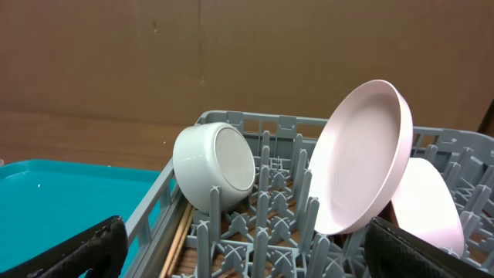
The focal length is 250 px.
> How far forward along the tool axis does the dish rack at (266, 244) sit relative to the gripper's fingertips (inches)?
3.1 inches
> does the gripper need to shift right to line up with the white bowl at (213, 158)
No
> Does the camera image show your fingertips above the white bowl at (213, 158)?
No
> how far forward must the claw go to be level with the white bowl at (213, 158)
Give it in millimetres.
165 millimetres
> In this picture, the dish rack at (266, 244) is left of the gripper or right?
Right
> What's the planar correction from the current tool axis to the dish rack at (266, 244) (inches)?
0.7 inches to the right; 3.7 inches down
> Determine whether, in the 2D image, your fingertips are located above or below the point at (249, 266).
Above
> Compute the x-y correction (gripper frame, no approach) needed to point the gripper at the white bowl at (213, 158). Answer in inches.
1.4 inches to the left; 2.4 inches down
